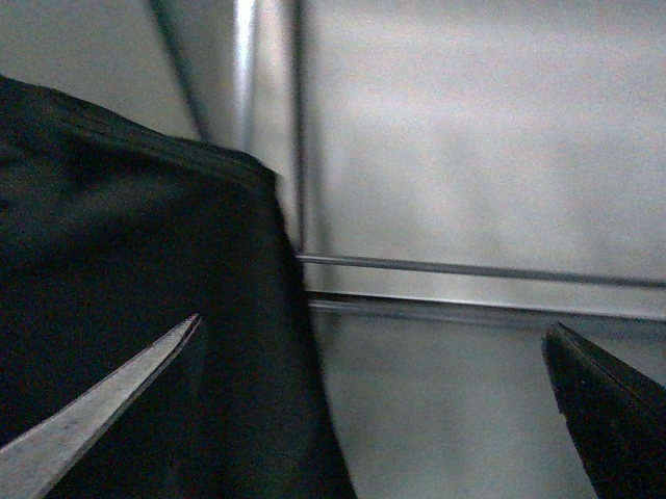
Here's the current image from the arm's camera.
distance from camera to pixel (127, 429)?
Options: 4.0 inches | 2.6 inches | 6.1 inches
2.6 inches
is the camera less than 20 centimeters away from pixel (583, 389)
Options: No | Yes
Yes
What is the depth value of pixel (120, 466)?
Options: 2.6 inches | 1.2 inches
2.6 inches
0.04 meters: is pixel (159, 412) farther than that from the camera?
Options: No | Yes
Yes
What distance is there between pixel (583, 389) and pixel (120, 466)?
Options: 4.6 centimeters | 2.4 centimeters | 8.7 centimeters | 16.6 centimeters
8.7 centimeters
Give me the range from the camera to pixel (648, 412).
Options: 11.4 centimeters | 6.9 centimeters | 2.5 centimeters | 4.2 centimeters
6.9 centimeters
